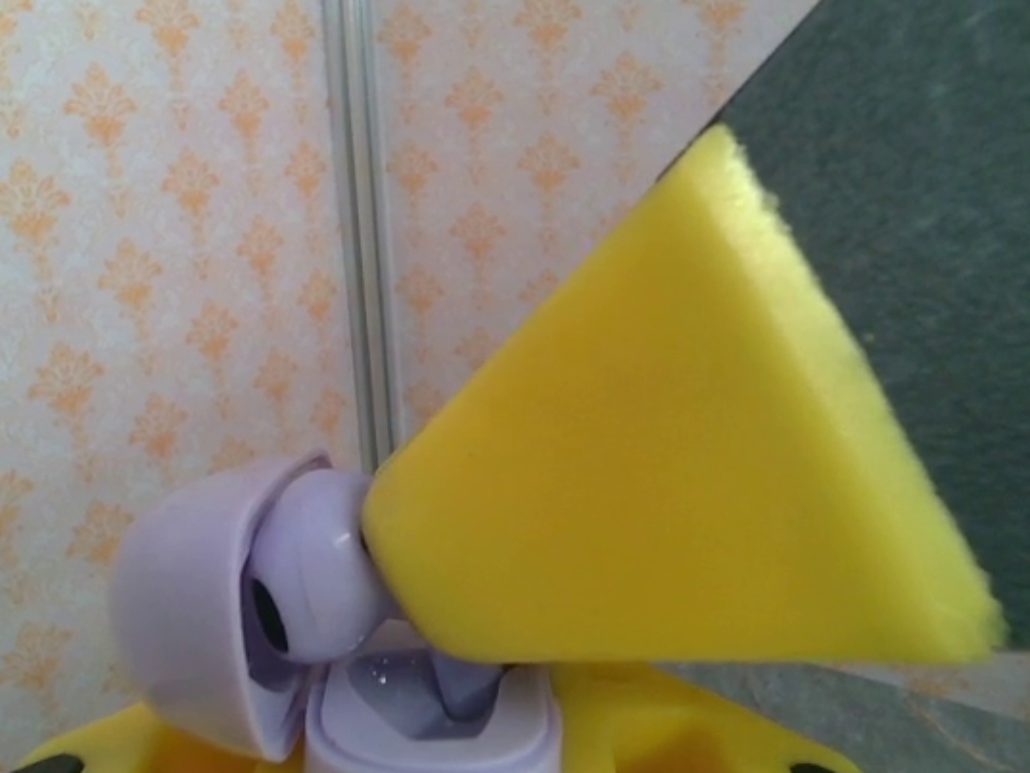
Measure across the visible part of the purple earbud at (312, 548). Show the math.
Real span ≈ 1.5 cm
Edge pixels: (296, 478), (339, 657)
Span in pixels = √((339 - 296)² + (657 - 478)²) = 184 px
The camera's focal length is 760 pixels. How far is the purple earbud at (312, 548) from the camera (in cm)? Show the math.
Distance = focal length × real span / span in pixels = 760 × 1.5 / 184 = 6.2 cm
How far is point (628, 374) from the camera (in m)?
0.045
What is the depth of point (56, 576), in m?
0.549
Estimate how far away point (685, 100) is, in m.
0.603
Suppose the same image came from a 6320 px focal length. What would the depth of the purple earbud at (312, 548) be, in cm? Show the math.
Distance = focal length × real span / span in pixels = 6320 × 1.5 / 184 = 51.5 cm
